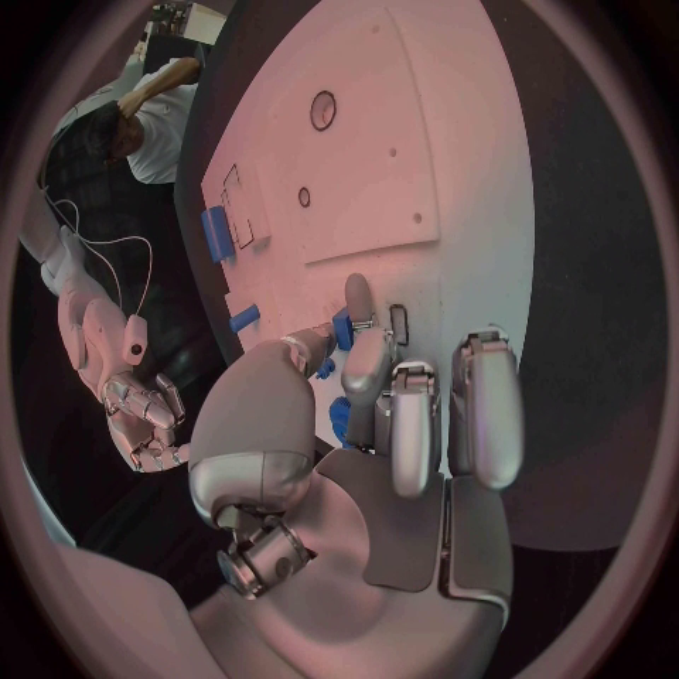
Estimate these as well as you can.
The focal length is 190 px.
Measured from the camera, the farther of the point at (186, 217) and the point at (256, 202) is the point at (186, 217).
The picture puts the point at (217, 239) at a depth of 20.7 cm.
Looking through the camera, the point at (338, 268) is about 14.3 cm away.
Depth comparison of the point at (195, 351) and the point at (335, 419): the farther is the point at (195, 351).
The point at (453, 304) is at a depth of 10.4 cm.
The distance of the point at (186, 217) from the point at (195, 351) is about 67.4 cm.
